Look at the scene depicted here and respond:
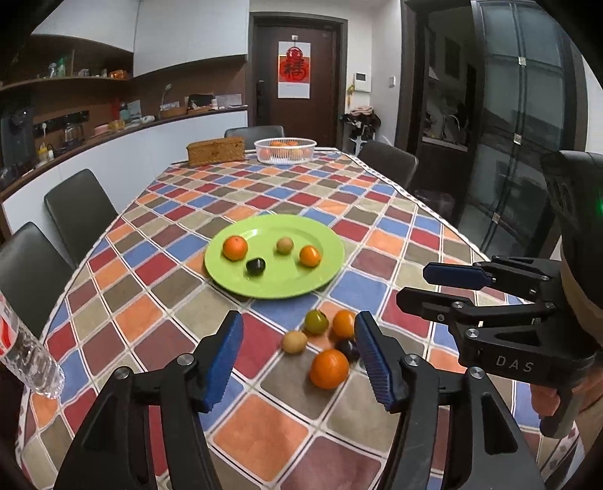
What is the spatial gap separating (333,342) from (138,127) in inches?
80.57

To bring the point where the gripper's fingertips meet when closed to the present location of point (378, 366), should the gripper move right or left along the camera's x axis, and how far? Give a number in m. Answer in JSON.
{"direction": "right", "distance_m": 0.031}

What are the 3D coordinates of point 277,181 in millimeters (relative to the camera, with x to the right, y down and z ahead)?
(-66, -228, 682)

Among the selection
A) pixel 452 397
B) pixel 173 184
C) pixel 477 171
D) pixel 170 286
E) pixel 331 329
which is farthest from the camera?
pixel 477 171

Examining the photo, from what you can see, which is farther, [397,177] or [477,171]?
[477,171]

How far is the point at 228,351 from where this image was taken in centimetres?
9.5

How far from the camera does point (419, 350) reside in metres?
0.233

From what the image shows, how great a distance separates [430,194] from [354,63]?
1.581 metres

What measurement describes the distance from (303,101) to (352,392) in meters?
2.556

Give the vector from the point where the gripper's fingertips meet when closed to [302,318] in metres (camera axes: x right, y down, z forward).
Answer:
(0.005, 0.041, 0.148)

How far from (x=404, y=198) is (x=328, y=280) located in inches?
18.31

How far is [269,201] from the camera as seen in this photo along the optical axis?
0.556 metres

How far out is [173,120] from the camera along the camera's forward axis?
1.502m

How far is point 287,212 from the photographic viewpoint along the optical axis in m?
0.509

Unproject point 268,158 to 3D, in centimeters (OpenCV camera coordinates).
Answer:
(-11.7, -37.9, 83.6)

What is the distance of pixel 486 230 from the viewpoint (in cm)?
108.8

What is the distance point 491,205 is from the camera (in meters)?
1.016

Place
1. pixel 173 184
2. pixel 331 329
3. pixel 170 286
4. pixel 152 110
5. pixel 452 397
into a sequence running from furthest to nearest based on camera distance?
pixel 152 110 → pixel 173 184 → pixel 170 286 → pixel 331 329 → pixel 452 397

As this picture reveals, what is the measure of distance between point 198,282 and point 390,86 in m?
2.231

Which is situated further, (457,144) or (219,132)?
(457,144)

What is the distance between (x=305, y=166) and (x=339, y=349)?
0.758 metres

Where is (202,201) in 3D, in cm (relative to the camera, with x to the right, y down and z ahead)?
(-25.6, -14.7, 56.9)

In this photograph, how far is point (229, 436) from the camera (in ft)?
0.520

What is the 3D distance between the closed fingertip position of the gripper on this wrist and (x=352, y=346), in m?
0.124

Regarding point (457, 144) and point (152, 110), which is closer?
point (152, 110)

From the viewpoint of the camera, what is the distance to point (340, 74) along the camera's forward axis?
1.789 metres

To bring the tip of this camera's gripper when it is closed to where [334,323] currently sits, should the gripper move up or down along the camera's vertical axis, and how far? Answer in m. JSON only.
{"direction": "down", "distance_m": 0.040}
